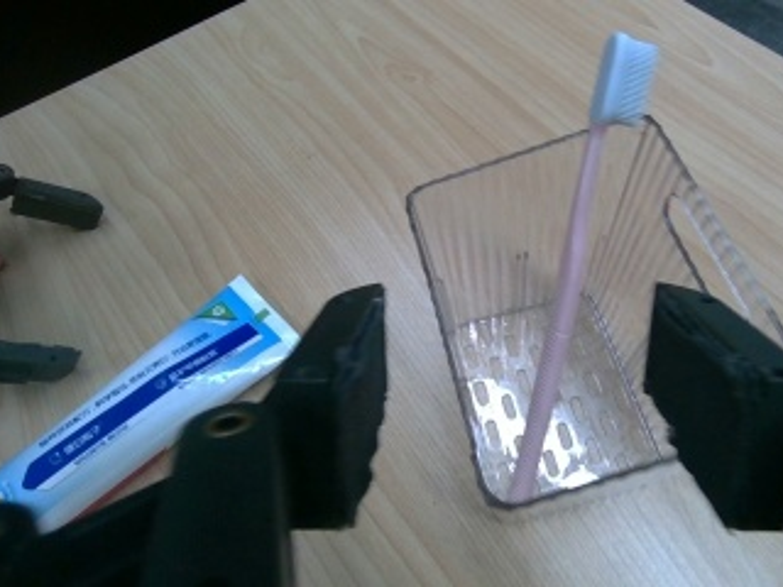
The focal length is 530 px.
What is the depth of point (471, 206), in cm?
19.7
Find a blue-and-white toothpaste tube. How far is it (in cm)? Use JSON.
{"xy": [236, 338], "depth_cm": 26.4}
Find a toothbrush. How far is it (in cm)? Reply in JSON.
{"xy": [622, 84], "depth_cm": 17.0}
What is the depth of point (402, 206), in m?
0.314
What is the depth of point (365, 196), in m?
0.319
